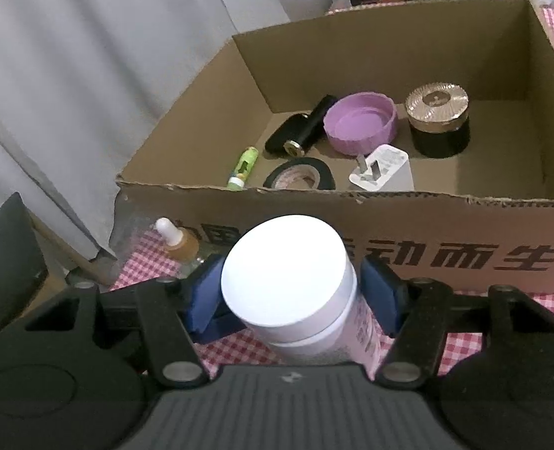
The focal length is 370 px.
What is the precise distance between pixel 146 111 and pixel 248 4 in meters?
0.63

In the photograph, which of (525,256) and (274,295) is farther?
(525,256)

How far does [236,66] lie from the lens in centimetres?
38.6

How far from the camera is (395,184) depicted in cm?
26.7

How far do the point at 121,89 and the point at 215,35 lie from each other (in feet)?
1.47

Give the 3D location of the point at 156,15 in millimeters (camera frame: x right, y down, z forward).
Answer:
(-452, -748, 1152)

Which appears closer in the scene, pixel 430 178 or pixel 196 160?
pixel 430 178

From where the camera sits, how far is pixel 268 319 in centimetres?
10.3

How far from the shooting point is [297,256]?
0.12 m

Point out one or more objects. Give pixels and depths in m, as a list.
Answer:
- purple lid [360,123]: 0.367 m
- charger [381,172]: 0.266 m
- black jar [439,124]: 0.282 m
- tape roll [298,176]: 0.357 m
- cardboard box [436,230]: 0.174 m

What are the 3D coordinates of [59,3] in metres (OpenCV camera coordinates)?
(-0.708, -0.670, 0.871)

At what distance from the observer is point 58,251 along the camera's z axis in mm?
970

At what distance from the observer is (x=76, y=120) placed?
105.4 centimetres

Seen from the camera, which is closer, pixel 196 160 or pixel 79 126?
pixel 196 160

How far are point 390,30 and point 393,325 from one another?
0.31m

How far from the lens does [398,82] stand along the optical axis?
34.5 cm

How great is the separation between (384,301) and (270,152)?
31.4cm

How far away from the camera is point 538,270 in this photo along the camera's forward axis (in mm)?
175
